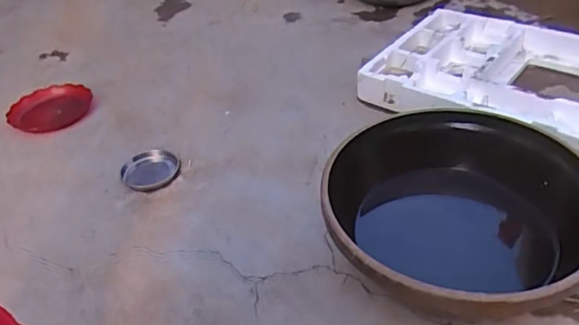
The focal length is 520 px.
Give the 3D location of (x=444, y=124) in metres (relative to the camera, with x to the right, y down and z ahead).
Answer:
(0.308, -0.076, 1.027)

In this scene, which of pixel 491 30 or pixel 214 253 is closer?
pixel 214 253

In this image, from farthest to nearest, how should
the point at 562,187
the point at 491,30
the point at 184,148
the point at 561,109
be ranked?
the point at 491,30
the point at 184,148
the point at 561,109
the point at 562,187

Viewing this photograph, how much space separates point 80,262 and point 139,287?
6.29 inches

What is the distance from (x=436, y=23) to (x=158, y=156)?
2.935 feet

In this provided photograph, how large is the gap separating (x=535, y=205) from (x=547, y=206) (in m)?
0.023

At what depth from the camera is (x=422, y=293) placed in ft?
2.323

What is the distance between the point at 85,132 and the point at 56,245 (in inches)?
16.82

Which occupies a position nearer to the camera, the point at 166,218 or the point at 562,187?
the point at 562,187

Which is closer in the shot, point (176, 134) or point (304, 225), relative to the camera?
point (304, 225)

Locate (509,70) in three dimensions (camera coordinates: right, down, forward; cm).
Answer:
(60.9, -25.6, 143.3)

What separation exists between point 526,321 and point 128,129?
1081 millimetres

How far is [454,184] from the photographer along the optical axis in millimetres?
1069

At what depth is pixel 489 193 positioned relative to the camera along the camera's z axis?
3.426 ft

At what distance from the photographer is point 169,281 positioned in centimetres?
95.1

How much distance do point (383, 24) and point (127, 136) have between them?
97.6 cm

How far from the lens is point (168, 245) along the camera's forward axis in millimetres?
1042

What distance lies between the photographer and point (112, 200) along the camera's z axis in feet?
3.931

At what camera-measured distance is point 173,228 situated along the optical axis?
1.075m

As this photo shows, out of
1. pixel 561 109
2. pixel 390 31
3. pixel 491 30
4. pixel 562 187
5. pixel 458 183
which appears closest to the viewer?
pixel 562 187

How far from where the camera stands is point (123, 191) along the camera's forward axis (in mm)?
1212

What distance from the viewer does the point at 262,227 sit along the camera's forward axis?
41.62 inches

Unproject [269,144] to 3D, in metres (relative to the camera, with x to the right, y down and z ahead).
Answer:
(-0.060, -0.054, 1.512)
